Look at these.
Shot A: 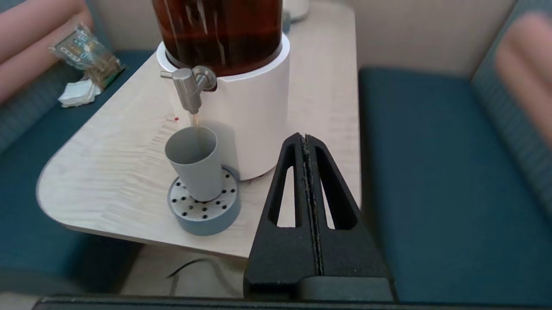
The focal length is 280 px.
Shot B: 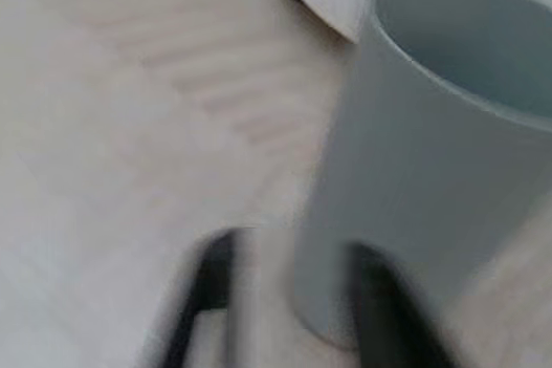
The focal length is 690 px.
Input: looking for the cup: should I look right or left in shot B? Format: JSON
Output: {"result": "right"}
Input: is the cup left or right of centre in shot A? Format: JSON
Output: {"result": "left"}
